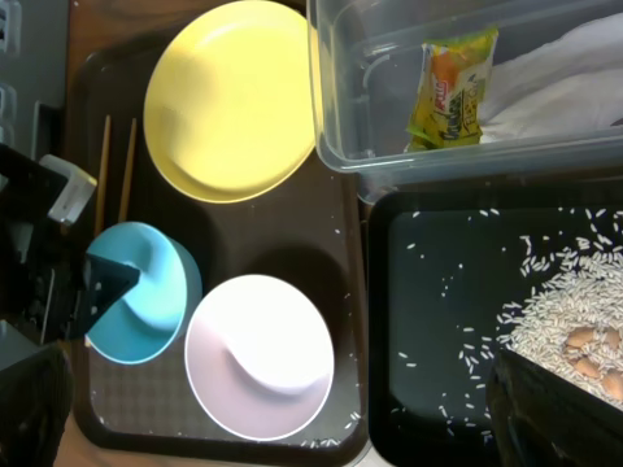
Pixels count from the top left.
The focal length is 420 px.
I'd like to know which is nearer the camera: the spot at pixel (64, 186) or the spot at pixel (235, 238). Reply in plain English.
That's the spot at pixel (64, 186).

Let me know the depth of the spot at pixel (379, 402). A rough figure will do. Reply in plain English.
Somewhere near 32 centimeters.

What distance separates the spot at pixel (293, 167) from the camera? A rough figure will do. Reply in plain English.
Depth: 35 centimeters.

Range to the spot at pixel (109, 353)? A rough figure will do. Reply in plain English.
Depth: 35 centimeters.

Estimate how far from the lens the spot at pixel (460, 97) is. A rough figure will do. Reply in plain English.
27 centimeters from the camera.

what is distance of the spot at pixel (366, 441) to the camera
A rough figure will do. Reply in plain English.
Depth: 32 centimeters.

